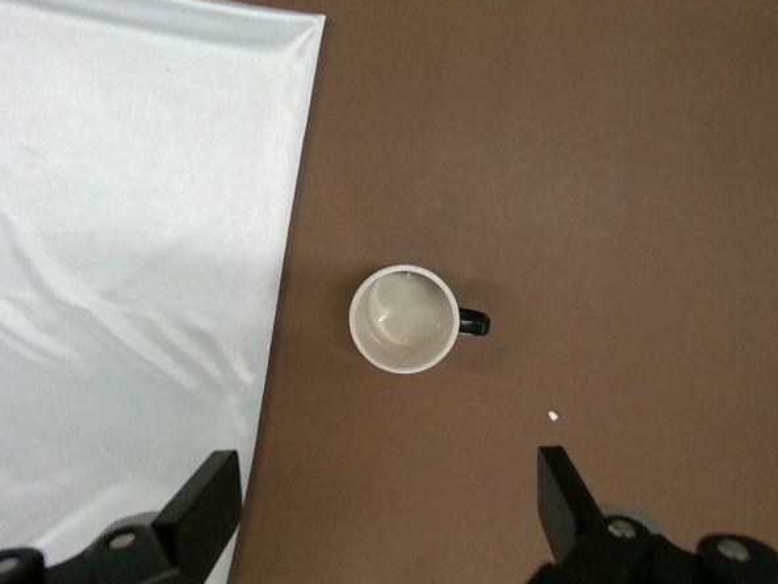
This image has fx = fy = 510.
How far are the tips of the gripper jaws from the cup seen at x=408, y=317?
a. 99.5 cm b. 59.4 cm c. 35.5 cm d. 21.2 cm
c
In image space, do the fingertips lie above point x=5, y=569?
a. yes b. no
a
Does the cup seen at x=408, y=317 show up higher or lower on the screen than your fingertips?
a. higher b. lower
a
